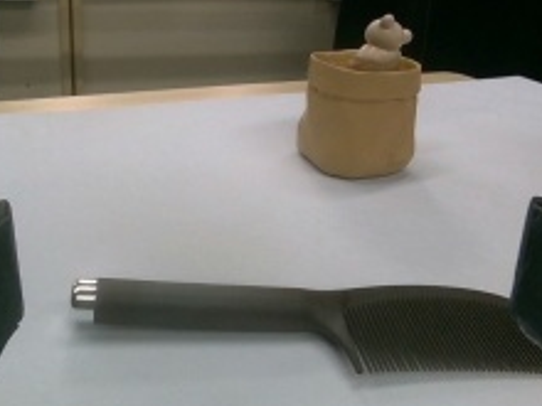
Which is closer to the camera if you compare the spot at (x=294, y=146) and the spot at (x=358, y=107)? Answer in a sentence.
Pretty sure it's the spot at (x=358, y=107).

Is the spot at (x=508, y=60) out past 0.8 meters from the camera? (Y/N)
Y

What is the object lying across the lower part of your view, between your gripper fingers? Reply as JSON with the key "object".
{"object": "comb"}

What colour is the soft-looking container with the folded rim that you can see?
Tan, or yellowish brown

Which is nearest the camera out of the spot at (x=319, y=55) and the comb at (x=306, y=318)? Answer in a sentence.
The comb at (x=306, y=318) is closer to the camera.

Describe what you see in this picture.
A dark comb with a silver-coloured handle end lies on a pale tabletop between my gripper fingers, and behind it stands a tan container with a small, pale bear-like figure at its top.

